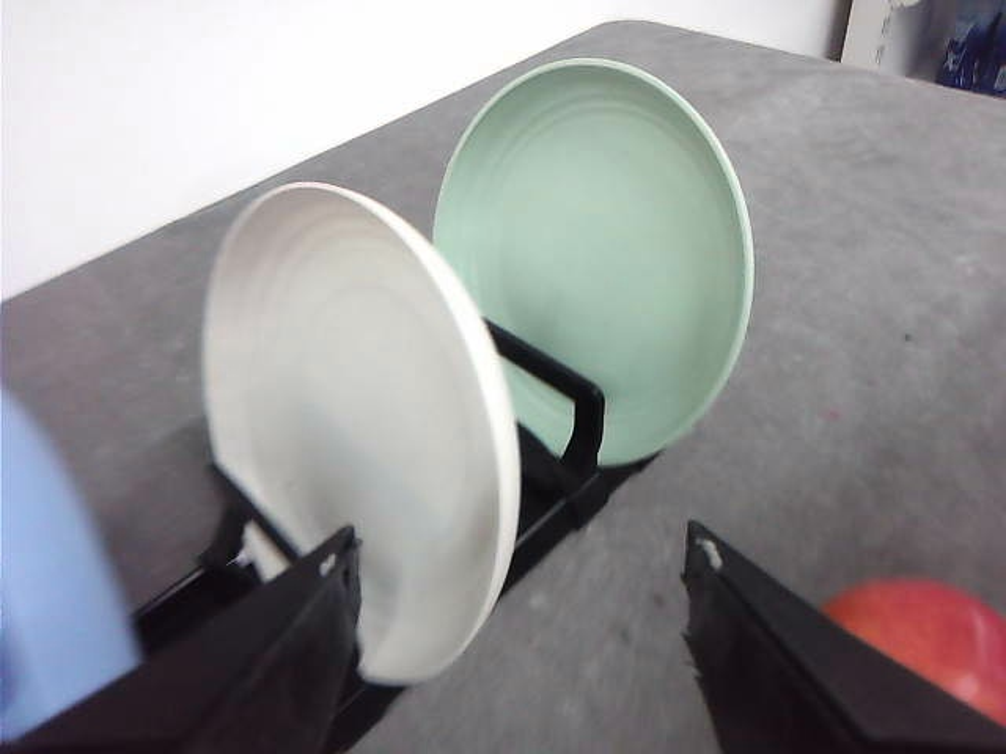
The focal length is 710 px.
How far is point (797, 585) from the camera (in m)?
0.349
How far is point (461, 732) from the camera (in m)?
0.310
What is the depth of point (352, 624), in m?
0.117
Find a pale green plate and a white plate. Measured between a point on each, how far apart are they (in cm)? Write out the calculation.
Pale green plate: pixel (591, 226), depth ≈ 38.5 cm
White plate: pixel (357, 399), depth ≈ 31.9 cm
Gap in the image plane ≈ 14.4 cm
Depth gap = 38.5 − 31.9 = 6.6 cm
Straight-line distance = √(gap in the image plane² + depth gap²) = √(14.4² + 6.6²) = 15.8 cm
